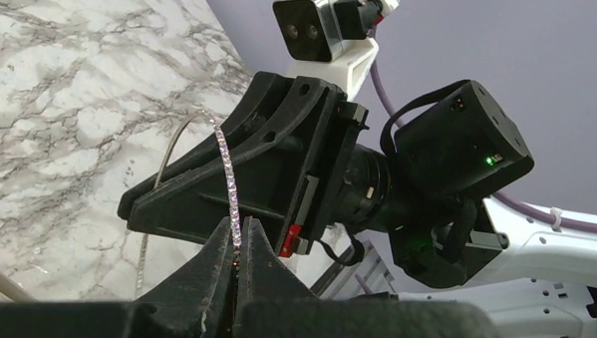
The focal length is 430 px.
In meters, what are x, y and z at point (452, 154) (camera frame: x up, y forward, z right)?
(0.009, 0.264, 0.091)

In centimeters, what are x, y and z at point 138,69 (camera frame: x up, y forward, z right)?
(14.3, 60.3, -23.1)

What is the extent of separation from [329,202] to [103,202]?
0.32m

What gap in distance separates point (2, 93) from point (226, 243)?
0.44 m

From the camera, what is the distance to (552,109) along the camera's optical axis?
669mm

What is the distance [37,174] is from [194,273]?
0.40m

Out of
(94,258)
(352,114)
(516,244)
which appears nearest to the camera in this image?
(352,114)

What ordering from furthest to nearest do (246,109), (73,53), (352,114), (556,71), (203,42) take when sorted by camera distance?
(203,42)
(556,71)
(73,53)
(246,109)
(352,114)

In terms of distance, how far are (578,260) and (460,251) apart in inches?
4.64

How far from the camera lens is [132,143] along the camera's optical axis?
0.53 m

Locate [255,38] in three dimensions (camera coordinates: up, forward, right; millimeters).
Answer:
(259, 853, -87)

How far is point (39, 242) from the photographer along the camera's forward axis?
38.5 centimetres

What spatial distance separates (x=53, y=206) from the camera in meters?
0.41

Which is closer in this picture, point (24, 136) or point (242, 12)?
point (24, 136)

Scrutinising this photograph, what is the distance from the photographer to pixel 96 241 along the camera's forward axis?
16.91 inches

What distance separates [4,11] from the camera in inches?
18.65

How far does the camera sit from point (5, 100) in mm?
425

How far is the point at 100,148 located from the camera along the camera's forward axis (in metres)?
0.49

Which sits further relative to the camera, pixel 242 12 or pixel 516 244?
pixel 242 12

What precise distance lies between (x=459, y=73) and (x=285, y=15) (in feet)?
1.74

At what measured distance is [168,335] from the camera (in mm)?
42

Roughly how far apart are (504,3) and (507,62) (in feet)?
0.28

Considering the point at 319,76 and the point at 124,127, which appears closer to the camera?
the point at 319,76
